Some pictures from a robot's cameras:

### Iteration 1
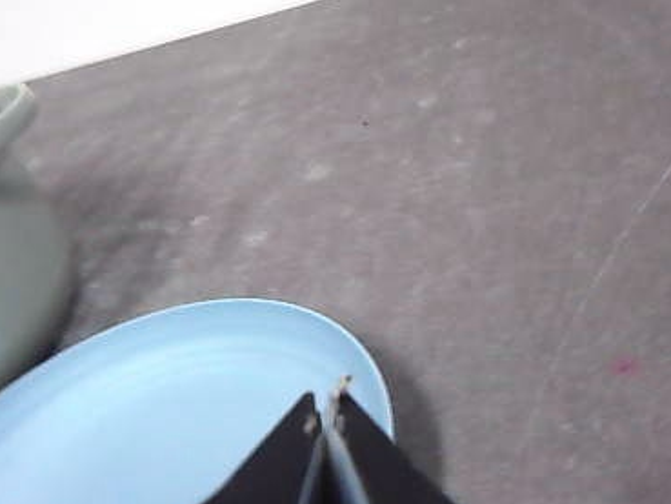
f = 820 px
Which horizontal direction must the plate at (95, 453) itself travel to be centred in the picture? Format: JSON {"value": "right"}

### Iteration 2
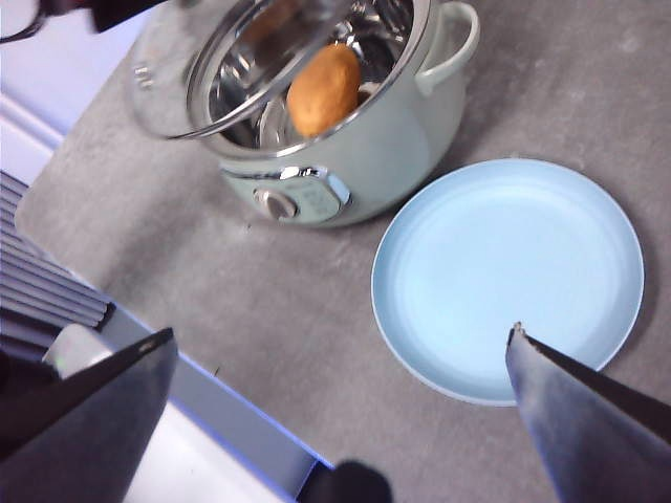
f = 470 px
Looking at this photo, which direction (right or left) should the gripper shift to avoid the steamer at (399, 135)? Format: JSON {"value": "left"}
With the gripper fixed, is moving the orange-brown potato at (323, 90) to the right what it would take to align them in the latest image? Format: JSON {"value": true}
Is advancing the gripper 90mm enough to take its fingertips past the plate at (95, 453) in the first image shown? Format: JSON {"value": false}
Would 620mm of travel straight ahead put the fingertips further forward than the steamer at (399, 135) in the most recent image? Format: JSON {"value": true}
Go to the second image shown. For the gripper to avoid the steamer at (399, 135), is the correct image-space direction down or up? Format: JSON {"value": "down"}
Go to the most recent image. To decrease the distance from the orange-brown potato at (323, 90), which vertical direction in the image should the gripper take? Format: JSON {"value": "up"}
